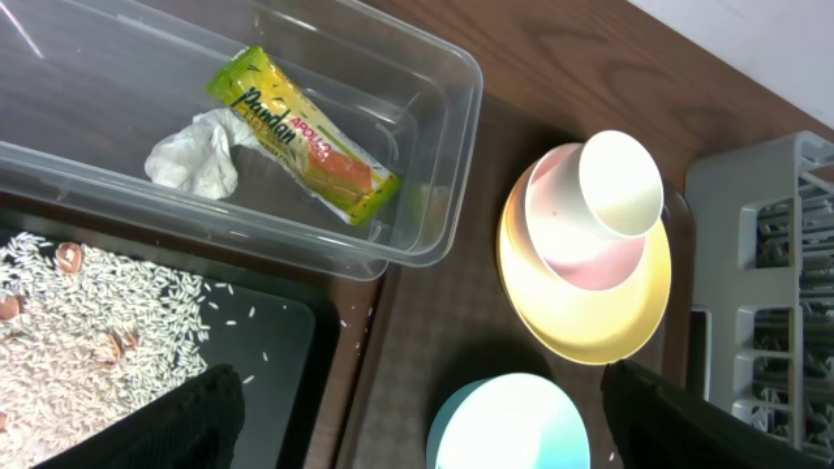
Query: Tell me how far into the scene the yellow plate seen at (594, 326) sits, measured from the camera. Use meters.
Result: Approx. 0.374 m.
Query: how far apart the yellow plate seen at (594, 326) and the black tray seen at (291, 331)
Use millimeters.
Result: Approx. 258 mm.
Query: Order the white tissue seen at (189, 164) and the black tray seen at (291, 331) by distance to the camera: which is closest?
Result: The white tissue.
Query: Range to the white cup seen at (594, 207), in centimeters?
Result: Approx. 29.3 cm.
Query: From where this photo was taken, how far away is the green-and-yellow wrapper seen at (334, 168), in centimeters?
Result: Approx. 29.9 cm.
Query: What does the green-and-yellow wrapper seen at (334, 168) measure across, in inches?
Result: Approx. 1.7 in.
